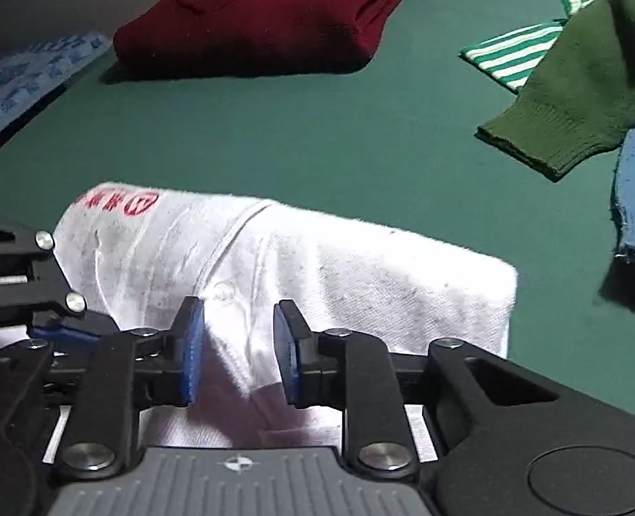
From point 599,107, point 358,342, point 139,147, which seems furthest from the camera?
point 139,147

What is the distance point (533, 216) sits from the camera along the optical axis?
0.261 meters

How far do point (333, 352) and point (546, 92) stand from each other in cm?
28.5

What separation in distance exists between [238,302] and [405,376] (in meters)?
0.108

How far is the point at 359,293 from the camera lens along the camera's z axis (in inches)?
7.45

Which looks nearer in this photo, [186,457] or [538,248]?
[186,457]

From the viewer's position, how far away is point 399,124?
1.113 feet

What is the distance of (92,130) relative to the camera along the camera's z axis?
431mm

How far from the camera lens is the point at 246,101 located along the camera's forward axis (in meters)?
0.402

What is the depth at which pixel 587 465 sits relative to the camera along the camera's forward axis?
53 millimetres

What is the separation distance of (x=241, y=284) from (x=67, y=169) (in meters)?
0.275

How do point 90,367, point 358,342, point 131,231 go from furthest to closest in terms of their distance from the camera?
point 131,231, point 358,342, point 90,367

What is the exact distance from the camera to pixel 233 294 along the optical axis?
0.649 ft

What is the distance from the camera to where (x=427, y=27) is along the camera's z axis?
1.429 ft

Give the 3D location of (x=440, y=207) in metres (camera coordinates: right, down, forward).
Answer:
(0.070, -0.027, 0.280)

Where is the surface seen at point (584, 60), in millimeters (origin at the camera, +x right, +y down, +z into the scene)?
(194, -128, 304)

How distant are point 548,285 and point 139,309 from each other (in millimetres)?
192

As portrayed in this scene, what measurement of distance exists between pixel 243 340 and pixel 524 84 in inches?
10.68

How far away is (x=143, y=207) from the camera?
24.5 centimetres

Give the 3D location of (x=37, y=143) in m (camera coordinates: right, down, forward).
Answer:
(-0.275, -0.109, 0.439)

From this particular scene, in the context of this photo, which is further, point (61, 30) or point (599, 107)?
point (61, 30)

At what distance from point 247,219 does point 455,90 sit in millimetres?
221

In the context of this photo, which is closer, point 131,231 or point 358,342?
point 358,342
